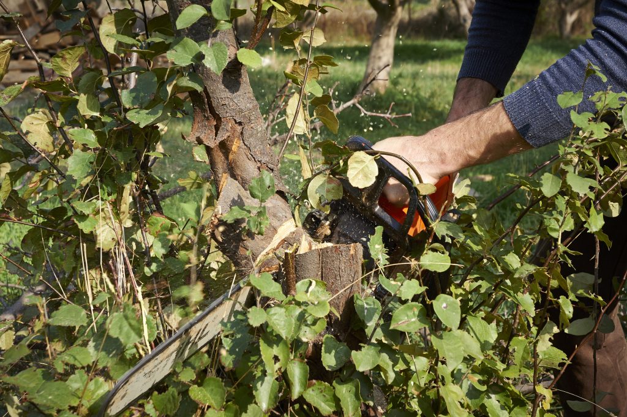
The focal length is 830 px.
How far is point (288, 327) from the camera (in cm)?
102.1
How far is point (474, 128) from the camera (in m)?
1.264
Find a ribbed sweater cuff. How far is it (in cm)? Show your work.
Location: (534, 116)
Opposite edges: (515, 92), (553, 141)
Size in the image = √((553 - 515)² + (141 - 92)²) = 62 px
True size ≈ 9.4 cm
Depth = focal length × true size / size in the image = 830 × 9.4 / 62 = 125.8 cm
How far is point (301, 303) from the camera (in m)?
1.059
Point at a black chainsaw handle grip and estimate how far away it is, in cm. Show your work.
Location: (402, 180)
Opposite edges: (349, 137), (428, 225)
Size in the image = √((428 - 349)² + (225 - 137)²) = 118 px
True size ≈ 16.9 cm
Depth = focal length × true size / size in the image = 830 × 16.9 / 118 = 118.9 cm
